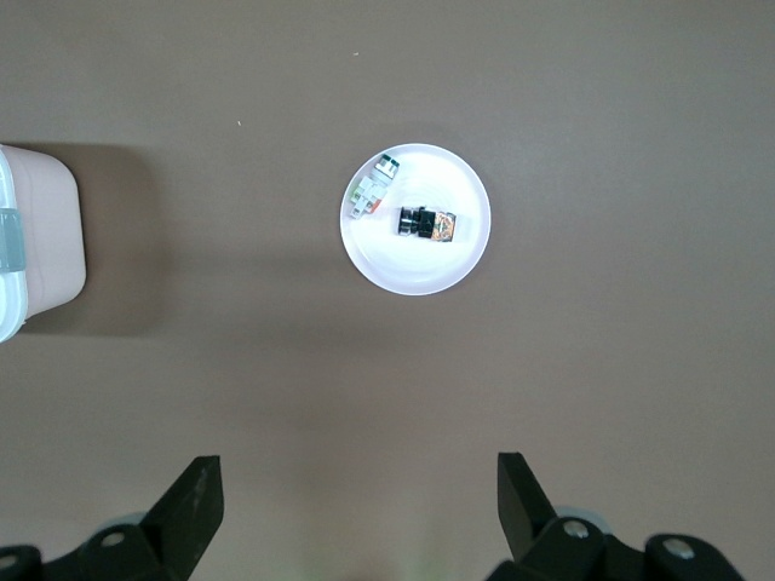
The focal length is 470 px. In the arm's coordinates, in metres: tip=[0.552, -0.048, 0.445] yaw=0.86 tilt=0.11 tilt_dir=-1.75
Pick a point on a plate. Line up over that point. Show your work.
Plate: pixel (407, 265)
Spot straight below the gripper: (411, 279)
Gap right in the picture ≈ -0.004 m
Gap up in the picture ≈ 0.017 m
Picture right, in the arm's axes = (cos(yaw), sin(yaw)) = (cos(0.86), sin(0.86)) = (0.652, 0.758)
Picture up, in the arm's axes = (-sin(yaw), cos(yaw)) = (-0.758, 0.652)
Move = gap right × picture right + gap up × picture up = -0.004 × (0.652, 0.758) + 0.017 × (-0.758, 0.652) = (-0.015, 0.008) m
Target = tip + move = (0.552, -0.048) + (-0.015, 0.008) = (0.537, -0.040) m
Length of the move = √((-0.015)² + 0.008²) = 0.017 m
Already lined up (within 0.02 m)? 0.017 < 0.02, so yes
